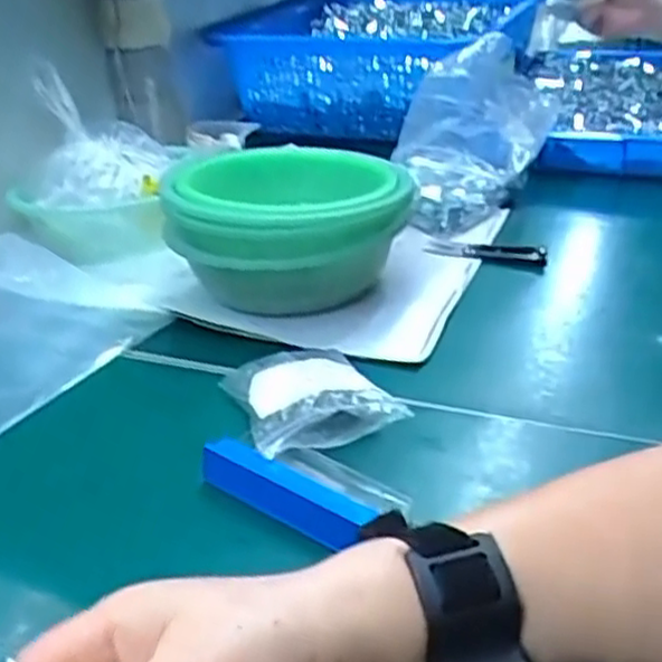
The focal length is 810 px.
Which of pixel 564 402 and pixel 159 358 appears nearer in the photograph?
pixel 564 402

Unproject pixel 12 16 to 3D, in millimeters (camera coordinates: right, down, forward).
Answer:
(-271, -268, 698)

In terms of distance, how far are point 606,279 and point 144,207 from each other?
37.8 cm

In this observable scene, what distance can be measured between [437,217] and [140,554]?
420mm

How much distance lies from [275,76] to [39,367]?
0.534 metres

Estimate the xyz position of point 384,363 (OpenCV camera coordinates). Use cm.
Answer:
(3.6, 2.2, 53.8)

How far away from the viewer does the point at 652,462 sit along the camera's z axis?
331 millimetres

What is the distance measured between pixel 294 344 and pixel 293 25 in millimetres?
733

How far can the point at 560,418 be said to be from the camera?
47.6cm

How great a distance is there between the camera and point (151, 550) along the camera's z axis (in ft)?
1.404

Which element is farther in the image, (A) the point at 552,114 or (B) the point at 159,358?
(A) the point at 552,114

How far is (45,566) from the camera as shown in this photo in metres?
0.431

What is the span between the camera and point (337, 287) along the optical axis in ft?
1.938

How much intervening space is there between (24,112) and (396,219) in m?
0.359

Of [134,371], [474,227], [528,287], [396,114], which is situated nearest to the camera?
[134,371]

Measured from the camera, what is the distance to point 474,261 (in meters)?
0.667

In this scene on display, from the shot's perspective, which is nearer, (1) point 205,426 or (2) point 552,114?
(1) point 205,426

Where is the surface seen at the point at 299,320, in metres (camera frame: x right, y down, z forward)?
(-0.024, -0.008, 0.598)

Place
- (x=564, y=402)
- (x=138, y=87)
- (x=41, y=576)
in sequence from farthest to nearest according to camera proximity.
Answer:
1. (x=138, y=87)
2. (x=564, y=402)
3. (x=41, y=576)

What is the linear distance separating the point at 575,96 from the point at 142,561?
29.37 inches

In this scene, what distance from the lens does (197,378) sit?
548 mm

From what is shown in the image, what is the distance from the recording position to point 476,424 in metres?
0.474

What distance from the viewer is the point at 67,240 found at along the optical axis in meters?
0.687
